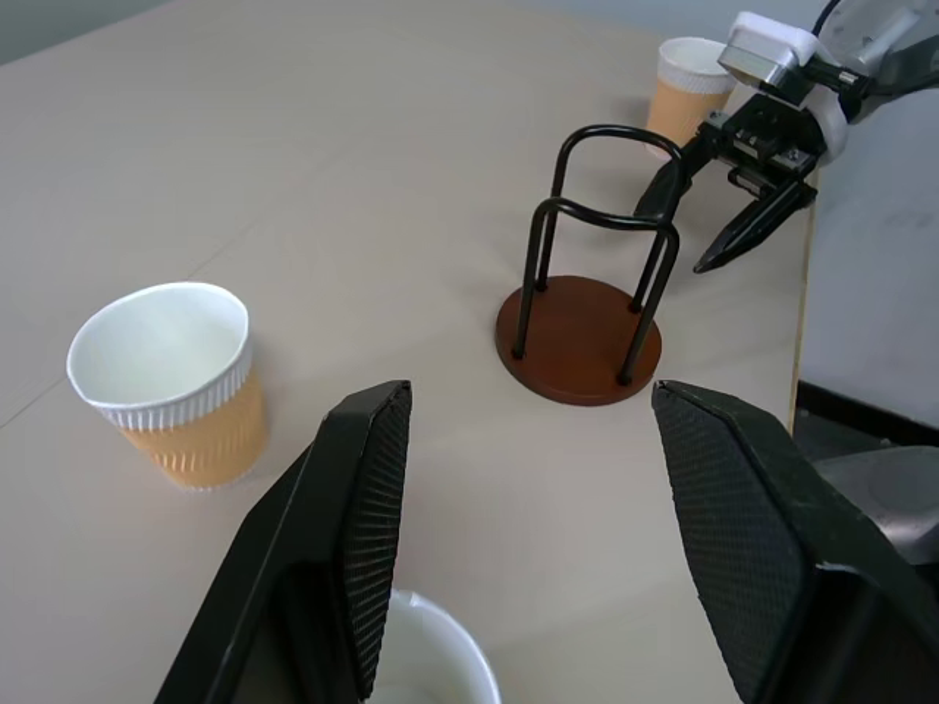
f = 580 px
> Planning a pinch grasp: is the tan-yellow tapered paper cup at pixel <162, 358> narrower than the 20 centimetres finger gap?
Yes.
